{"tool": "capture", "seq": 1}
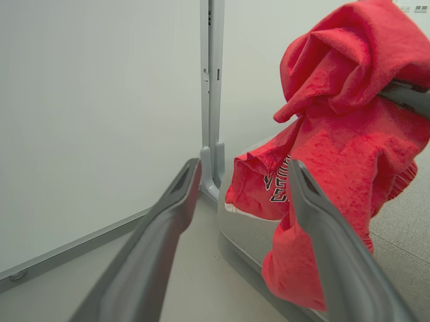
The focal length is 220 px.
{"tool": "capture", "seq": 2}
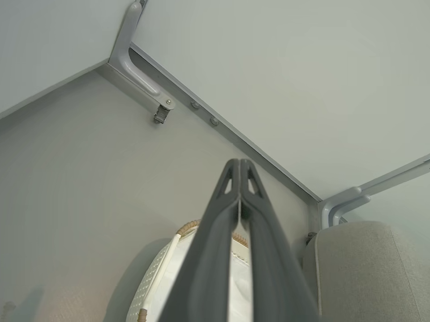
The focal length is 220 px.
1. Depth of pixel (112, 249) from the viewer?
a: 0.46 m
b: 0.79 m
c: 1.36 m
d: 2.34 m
a: 0.46 m
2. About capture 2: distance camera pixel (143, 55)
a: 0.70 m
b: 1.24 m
a: 0.70 m
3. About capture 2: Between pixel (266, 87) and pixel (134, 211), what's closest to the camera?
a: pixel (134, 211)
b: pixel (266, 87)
a: pixel (134, 211)
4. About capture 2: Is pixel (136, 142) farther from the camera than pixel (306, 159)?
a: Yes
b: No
b: No
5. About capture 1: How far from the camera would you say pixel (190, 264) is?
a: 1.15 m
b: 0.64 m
b: 0.64 m
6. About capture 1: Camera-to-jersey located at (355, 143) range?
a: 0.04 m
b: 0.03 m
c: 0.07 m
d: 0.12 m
d: 0.12 m
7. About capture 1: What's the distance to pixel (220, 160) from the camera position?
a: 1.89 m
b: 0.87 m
b: 0.87 m
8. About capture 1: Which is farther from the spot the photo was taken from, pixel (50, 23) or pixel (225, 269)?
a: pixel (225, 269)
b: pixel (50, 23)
a: pixel (225, 269)
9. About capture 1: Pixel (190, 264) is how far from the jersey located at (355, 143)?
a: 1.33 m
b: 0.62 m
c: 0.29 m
b: 0.62 m
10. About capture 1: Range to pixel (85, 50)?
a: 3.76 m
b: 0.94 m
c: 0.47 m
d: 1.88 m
c: 0.47 m
